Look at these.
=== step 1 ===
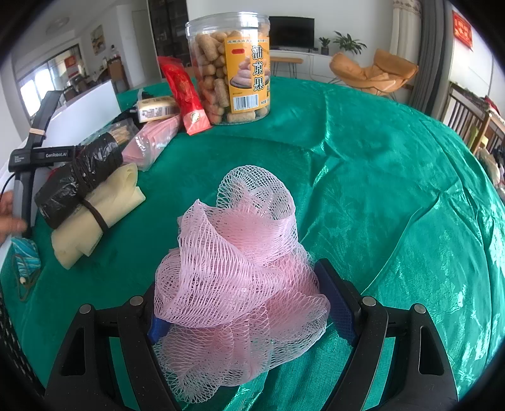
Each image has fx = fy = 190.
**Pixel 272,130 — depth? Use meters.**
0.23 metres from the camera.

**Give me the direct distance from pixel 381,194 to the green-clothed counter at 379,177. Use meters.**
It comes to 0.03 metres.

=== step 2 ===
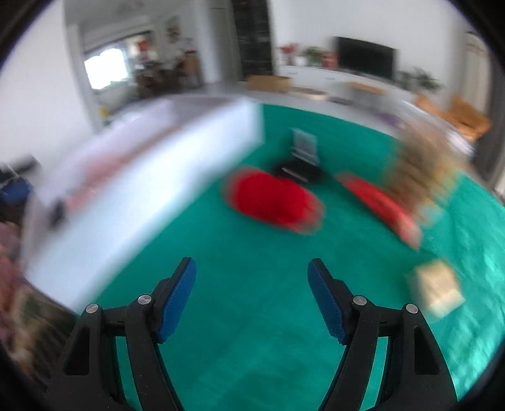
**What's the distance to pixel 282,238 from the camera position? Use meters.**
0.25 metres.

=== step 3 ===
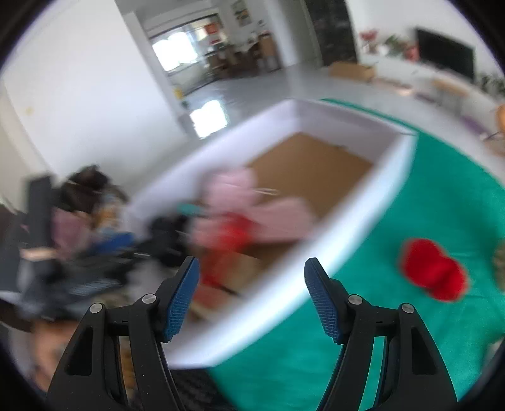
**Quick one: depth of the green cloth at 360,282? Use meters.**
It's 0.22 metres away.

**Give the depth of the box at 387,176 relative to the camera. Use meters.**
Roughly 0.23 metres.

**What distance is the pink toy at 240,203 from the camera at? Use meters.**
I'd estimate 0.33 metres.

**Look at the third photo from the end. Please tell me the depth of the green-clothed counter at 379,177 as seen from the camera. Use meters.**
That's 0.17 metres.

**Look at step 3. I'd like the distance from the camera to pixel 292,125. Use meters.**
Roughly 0.47 metres.

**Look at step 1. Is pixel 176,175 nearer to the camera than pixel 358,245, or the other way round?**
That would be pixel 358,245.

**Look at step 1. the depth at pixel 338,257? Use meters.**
About 0.12 metres from the camera.

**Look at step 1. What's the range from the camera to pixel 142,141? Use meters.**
Close to 0.18 metres.

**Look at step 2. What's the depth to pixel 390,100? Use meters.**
Roughly 1.72 metres.

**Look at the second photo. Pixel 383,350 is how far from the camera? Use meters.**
Roughly 0.13 metres from the viewpoint.

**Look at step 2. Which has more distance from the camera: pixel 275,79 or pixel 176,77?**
Farther: pixel 176,77

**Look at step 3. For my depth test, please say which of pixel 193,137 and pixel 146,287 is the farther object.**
That's pixel 193,137.

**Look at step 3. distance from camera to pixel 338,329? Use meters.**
It's roughly 0.06 metres from the lens.

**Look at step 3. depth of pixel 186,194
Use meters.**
It's roughly 0.41 metres from the lens.

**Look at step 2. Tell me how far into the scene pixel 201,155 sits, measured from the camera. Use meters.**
Around 0.34 metres.

